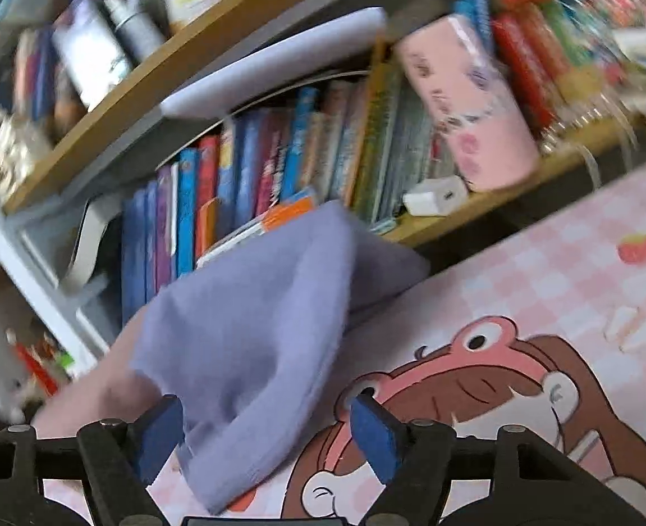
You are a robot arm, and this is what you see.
**Question:** Quick one: the bookcase @ (220, 41) nearer the lens than the spot at pixel (610, 259)?
**Answer:** Nope

**Question:** Tell me the distance from the camera to the spot at pixel (198, 437). In millimetres, please.
**Answer:** Approximately 322 mm.

**Question:** depth from camera for the spot at pixel (550, 130)
In millimetres, please.
**Answer:** 389 mm, roughly.

**Question:** How far is the spot at pixel (610, 259) located from the bookcase @ (220, 41)? In millimetres, please.
**Answer:** Straight line: 425 mm.

**Question:** camera to the spot at pixel (95, 239) longer than camera to the spot at pixel (391, 36)?
**Answer:** Yep

